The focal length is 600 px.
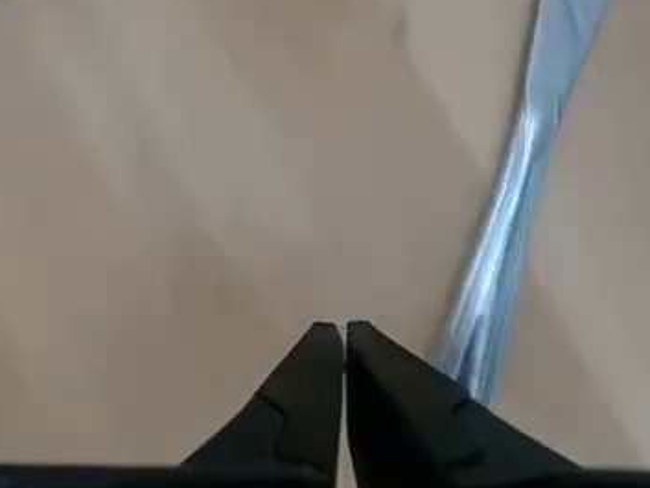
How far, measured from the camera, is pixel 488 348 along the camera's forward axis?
0.170 meters

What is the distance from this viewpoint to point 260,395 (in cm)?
7.3

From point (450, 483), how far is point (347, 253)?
0.112 metres

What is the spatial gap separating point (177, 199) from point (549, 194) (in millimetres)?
106

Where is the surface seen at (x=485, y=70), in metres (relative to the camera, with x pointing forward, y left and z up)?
(0.175, -0.046, 0.050)

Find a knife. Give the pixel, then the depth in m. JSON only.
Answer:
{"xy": [525, 179], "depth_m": 0.174}

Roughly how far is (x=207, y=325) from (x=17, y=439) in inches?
2.35

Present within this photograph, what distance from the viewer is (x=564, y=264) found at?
174 mm

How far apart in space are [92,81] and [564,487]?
6.30 inches

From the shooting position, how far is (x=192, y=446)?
16.0 centimetres

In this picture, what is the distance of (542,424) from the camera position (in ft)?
0.560

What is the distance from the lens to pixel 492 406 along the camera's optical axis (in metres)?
0.169

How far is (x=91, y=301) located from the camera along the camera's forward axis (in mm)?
160

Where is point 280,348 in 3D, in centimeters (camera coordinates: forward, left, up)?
(16.4, 1.3, -2.9)

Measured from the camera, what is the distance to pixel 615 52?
0.589 ft
